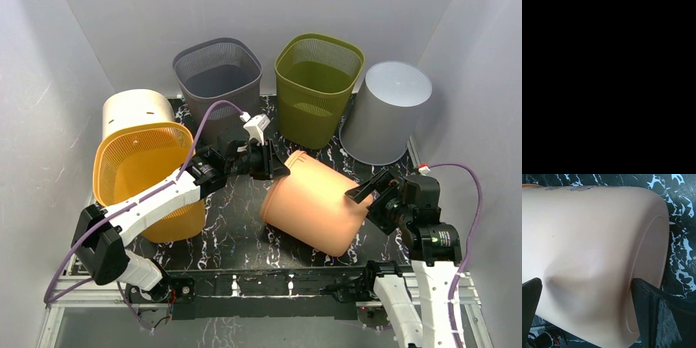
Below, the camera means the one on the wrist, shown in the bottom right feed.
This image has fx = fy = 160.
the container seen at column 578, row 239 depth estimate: 15.2 centimeters
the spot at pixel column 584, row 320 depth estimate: 15.5 centimeters
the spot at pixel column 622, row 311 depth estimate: 15.3 centimeters
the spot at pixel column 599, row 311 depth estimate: 14.7 centimeters
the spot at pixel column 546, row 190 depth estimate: 20.7 centimeters
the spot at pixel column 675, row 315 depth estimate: 7.5 centimeters
